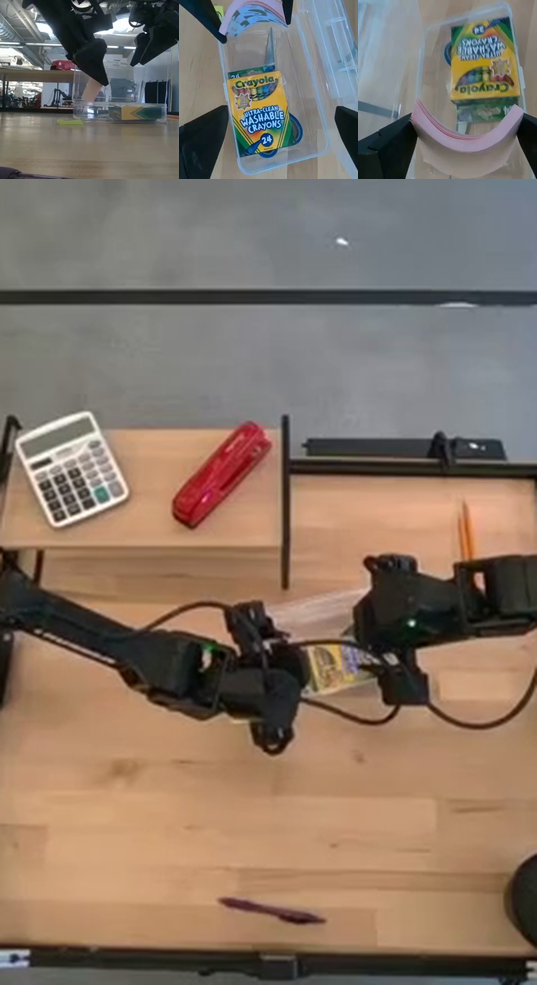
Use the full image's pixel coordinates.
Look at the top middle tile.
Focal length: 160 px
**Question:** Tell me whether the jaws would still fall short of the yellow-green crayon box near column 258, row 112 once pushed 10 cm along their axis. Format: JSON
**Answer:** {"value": false}

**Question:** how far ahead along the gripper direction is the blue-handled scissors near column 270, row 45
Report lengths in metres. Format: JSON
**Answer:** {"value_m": 0.182}

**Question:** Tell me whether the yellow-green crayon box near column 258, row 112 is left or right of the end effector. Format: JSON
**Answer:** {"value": "left"}

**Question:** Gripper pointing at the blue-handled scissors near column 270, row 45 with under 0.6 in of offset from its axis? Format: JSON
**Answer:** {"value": false}

